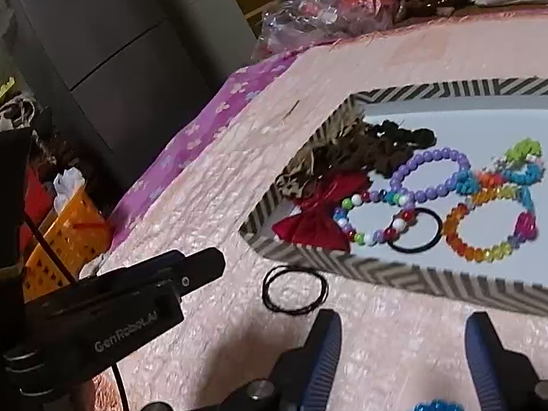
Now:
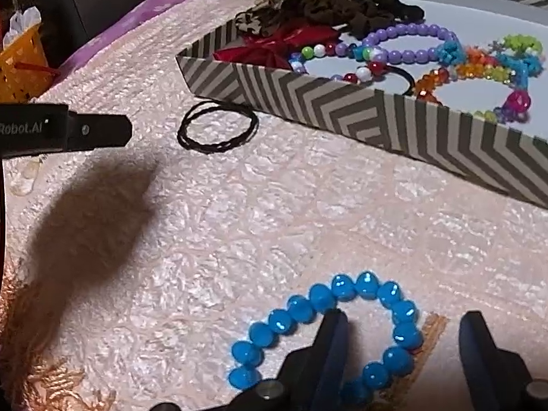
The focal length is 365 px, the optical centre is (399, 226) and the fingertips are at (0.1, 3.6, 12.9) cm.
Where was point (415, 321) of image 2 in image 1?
out of view
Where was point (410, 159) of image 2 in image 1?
[451, 299]
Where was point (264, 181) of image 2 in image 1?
[347, 337]
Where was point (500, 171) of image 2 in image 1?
[516, 303]
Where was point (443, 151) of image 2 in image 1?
[472, 296]
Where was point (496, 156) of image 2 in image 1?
[510, 296]
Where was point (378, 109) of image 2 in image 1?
[418, 275]
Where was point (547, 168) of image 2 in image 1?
out of view
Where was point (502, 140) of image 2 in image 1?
[511, 288]
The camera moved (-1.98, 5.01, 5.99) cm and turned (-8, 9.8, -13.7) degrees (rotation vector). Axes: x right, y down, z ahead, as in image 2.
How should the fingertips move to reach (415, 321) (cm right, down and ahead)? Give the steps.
Same point in image 1: out of view, so can't triangulate
Depth by eye ~ 12.6 cm
Right of the camera = (x - centre x) * depth / focal length = (415 - 399) * 12.6 / 365 = 0.6 cm
Down from the camera = (y - centre y) * depth / focal length = (321 - 226) * 12.6 / 365 = 3.3 cm
From the fingertips = (right, down, depth) - fingertips = (0.6, 3.3, 12.6) - (0.1, 3.6, 12.9) = (0.5, -0.3, -0.3) cm
If I closed now, would that point be between the fingertips? yes
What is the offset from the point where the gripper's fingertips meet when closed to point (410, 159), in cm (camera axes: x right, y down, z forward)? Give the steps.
Same point in image 1: (451, 299)
Lens distortion: small
Corrected for the turn = (451, 299) rotated by (8, -9.8, 13.7) degrees = (376, 250)
Shift in y = 250 - 159 = 91 px
Pixels from centre = 250 - 226 = 24 px
Depth = (focal length * move down - pixels from centre * move ahead) / shift = (365 * 5.01 - 24 * 5.99) / 91 = (1828.65 - 143.76) / 91 = 1684.89 / 91 = 18.5 cm
Right of the camera = (x - centre x) * depth / focal length = (410 - 399) * 18.5 / 365 = 0.6 cm
Down from the camera = (y - centre y) * depth / focal length = (159 - 226) * 18.5 / 365 = -3.4 cm
From the fingertips = (right, down, depth) - fingertips = (0.6, -3.4, 18.5) - (0.1, 3.6, 12.9) = (0.5, -7.0, 5.6) cm
If I closed now, would that point be between the fingertips? no
